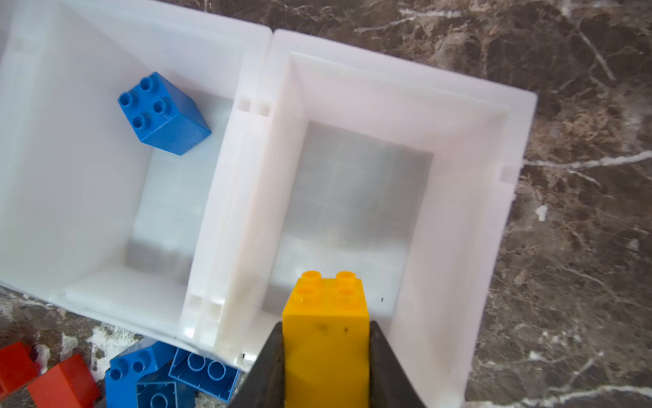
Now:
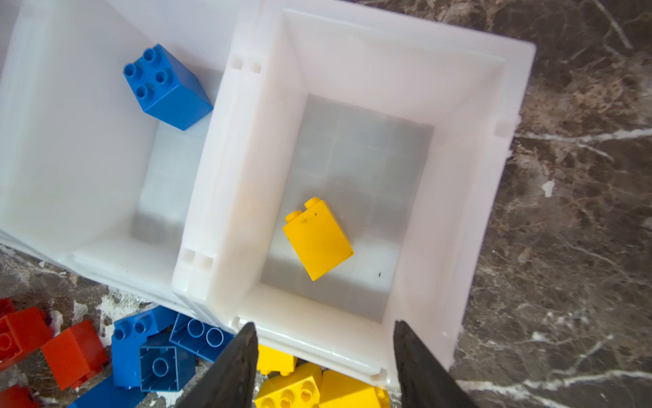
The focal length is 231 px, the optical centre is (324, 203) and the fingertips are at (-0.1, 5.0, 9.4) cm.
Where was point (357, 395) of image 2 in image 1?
out of view
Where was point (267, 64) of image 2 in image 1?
[275, 107]
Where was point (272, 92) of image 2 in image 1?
[279, 131]
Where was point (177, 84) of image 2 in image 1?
[175, 113]
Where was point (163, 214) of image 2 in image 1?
[160, 241]
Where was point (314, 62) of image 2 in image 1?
[318, 96]
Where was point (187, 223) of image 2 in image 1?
[193, 266]
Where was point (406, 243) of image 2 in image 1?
[409, 270]
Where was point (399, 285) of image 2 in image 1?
[403, 312]
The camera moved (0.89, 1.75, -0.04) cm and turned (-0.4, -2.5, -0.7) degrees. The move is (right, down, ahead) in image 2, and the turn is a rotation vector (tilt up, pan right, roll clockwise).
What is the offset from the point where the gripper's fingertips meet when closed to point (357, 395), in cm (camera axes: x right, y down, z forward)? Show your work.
In image 1: out of view, so can't triangulate
Estimated depth ~ 14.8 cm
Right of the camera ~ 2.2 cm
Down from the camera ~ 11.6 cm
Offset = (right, down, depth) - fingertips = (2.2, 11.6, 14.8) - (-0.1, 5.0, 9.4) = (2.3, 6.6, 5.4) cm
Between the fingers? no
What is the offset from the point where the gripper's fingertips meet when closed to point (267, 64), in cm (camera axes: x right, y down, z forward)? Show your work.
In image 1: (275, 107)
Lens distortion: small
Corrected for the turn = (275, 107) rotated by (0.4, 2.5, 0.7) degrees = (286, 105)
Parallax in y = 105 - 64 = 41 px
Pixels from centre = 105 - 203 = -98 px
Depth = (focal length * move down - pixels from centre * move ahead) / parallax = (231 * 1.75 - (-98) * (-0.04)) / 41 = (404.25 - 3.92) / 41 = 400.33 / 41 = 9.8 cm
Right of the camera ~ -2.4 cm
Down from the camera ~ -5.5 cm
Offset = (right, down, depth) - fingertips = (-2.4, -5.5, 9.8) - (-0.1, 5.0, 9.4) = (-2.3, -10.5, 0.4) cm
Between the fingers? no
